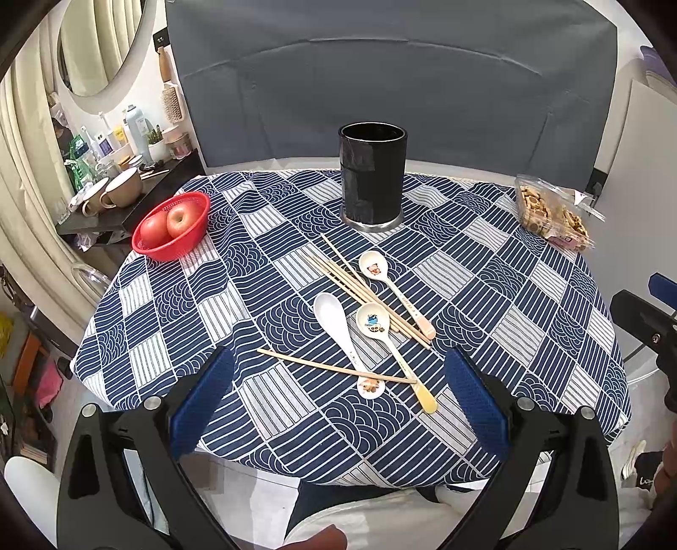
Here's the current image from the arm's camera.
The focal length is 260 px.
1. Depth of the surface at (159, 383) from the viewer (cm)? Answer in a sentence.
The surface at (159, 383) has a depth from the camera of 27.2 centimetres.
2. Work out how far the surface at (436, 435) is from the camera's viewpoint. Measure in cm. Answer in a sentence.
The surface at (436, 435) appears at a camera distance of 22.8 centimetres.
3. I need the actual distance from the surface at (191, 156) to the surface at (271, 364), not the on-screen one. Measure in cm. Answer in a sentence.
The segment joining the surface at (191, 156) and the surface at (271, 364) has a length of 66.4 centimetres.
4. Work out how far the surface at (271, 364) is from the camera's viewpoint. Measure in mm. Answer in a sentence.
From the lens, the surface at (271, 364) is about 296 millimetres away.
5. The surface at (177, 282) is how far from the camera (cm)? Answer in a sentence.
The surface at (177, 282) appears at a camera distance of 38.8 centimetres.
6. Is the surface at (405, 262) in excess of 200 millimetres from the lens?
Yes
